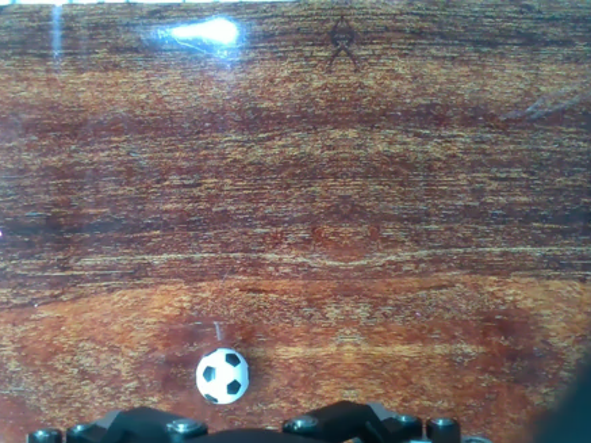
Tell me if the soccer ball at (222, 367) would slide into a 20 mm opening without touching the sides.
Nope.

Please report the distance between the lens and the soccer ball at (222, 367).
About 39.2 cm.

